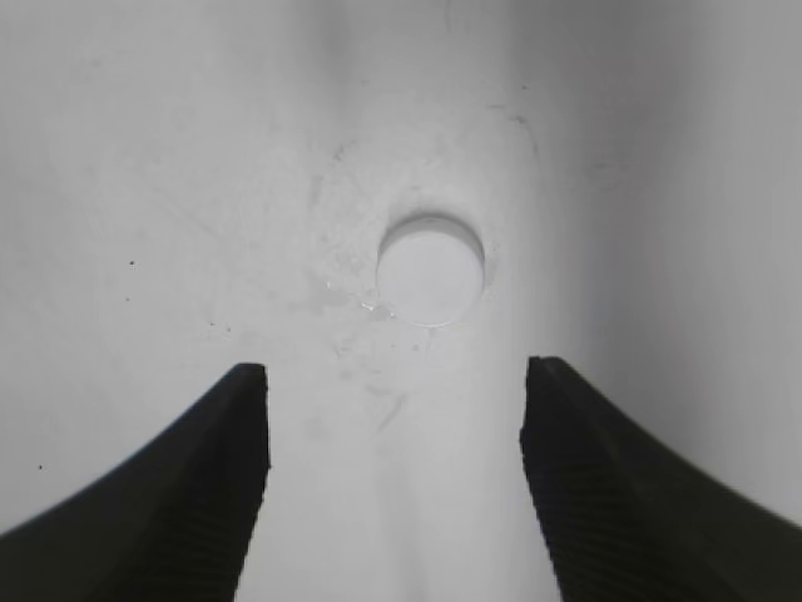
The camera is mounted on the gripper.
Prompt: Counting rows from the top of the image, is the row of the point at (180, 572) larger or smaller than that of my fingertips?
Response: larger

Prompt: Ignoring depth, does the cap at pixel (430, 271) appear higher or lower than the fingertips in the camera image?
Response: higher

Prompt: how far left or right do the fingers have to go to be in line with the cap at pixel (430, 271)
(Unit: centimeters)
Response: 1.4cm to the right

